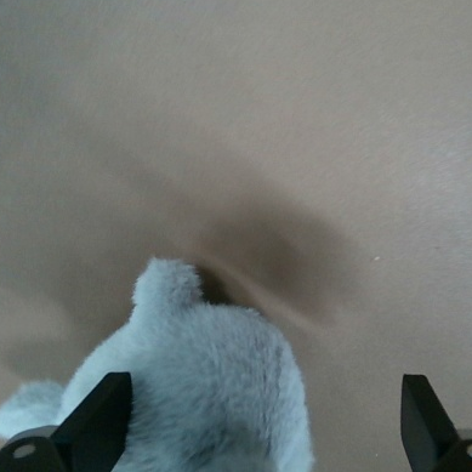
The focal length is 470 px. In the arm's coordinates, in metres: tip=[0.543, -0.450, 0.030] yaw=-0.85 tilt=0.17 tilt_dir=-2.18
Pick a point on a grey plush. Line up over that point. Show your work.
Grey plush: at (209, 415)
Where the gripper would land: (266, 402)
Error right in the image ≈ -0.016 m
Error up in the image ≈ 0.010 m, after correcting for the viewing angle (in raw pixels, the point is below the landing spot)
Image right, in the arm's axes = (cos(yaw), sin(yaw)) = (cos(-0.85), sin(-0.85)) = (0.660, -0.751)
Image up, in the arm's axes = (-sin(yaw), cos(yaw)) = (0.751, 0.660)
Move = error right × image right + error up × image up = -0.016 × (0.660, -0.751) + 0.010 × (0.751, 0.660) = (-0.003, 0.019) m
Target = tip + move = (0.543, -0.450) + (-0.003, 0.019) = (0.540, -0.431) m
Length of the move = √((-0.003)² + 0.019²) = 0.019 m
Already lined up (within 0.02 m)? 0.019 < 0.02, so yes
